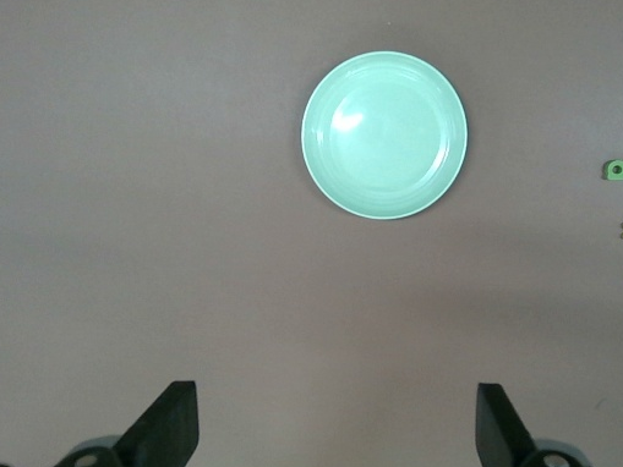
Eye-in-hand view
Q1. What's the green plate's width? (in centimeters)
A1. Roughly 19.9 cm.

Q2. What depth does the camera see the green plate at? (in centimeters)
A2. About 59.0 cm from the camera.

